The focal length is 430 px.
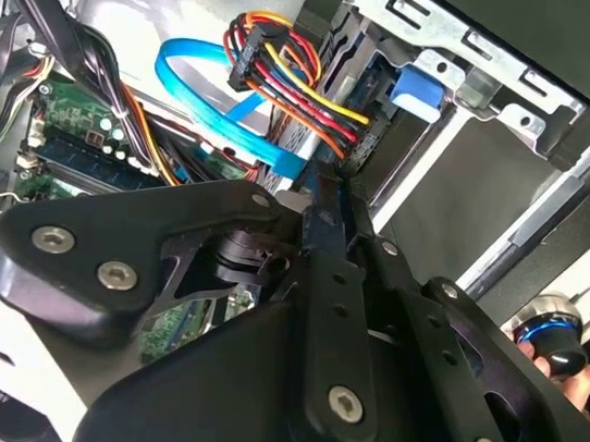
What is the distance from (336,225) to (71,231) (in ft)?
0.217

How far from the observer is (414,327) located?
89 millimetres

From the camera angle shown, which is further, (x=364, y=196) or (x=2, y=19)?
(x=2, y=19)

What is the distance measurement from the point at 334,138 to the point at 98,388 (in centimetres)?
11.1

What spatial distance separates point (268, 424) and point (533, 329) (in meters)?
0.402

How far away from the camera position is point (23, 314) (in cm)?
6.5

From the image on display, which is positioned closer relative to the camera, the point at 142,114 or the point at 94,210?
the point at 94,210

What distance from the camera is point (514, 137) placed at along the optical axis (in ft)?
0.667

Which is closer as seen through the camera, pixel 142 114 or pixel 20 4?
pixel 20 4

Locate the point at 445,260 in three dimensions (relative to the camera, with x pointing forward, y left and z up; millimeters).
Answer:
(226, -79, -21)

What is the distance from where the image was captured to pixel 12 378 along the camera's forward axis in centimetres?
7.0

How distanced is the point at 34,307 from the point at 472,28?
0.403 feet

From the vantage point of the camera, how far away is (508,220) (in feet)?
0.531

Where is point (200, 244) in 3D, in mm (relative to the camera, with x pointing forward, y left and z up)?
(96, 21, -5)

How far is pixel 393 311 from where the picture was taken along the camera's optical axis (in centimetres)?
10.1

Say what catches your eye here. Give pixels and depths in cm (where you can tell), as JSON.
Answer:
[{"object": "flat blue cable", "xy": [211, 115]}, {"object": "black connector", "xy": [363, 143], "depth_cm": 15.4}]

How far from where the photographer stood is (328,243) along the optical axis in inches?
4.22

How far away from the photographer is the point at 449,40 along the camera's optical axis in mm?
120
